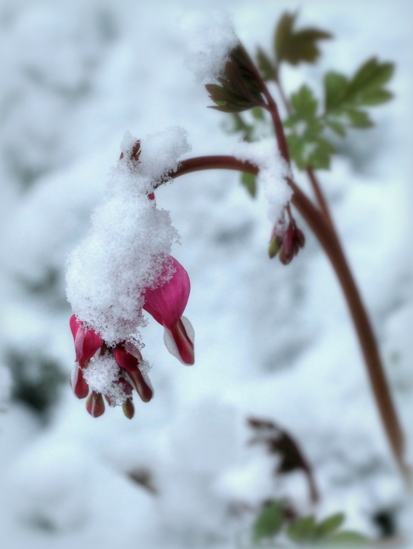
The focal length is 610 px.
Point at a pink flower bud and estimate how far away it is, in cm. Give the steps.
Location: (173, 312)
Edges: (173, 257), (184, 363)
Size in the image = sqrt((184 - 173)^2 + (363 - 257)^2) = 107 px
Actual size ≈ 2.3 cm
Depth = focal length * actual size / size in the image = 610 * 2.3 / 107 = 13.1 cm
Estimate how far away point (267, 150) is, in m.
0.179
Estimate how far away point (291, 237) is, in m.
0.160
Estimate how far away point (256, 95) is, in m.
0.159
